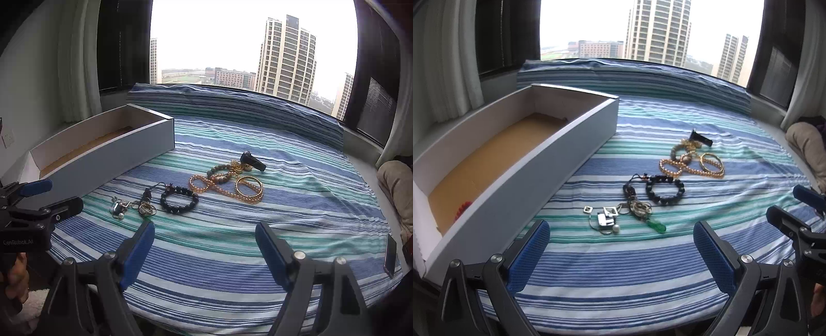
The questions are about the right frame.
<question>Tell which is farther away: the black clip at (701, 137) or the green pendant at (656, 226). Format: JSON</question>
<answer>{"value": "black clip"}</answer>
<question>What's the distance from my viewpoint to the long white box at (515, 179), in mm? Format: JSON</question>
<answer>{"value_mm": 192}</answer>
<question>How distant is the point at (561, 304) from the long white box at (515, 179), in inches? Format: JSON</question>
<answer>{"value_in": 6.7}</answer>
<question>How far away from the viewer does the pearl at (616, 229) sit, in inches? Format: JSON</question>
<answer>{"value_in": 9.8}</answer>
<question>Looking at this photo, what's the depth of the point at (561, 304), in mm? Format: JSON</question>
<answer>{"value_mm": 160}</answer>
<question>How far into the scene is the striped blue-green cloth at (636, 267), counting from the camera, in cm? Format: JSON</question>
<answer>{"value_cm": 21.1}</answer>
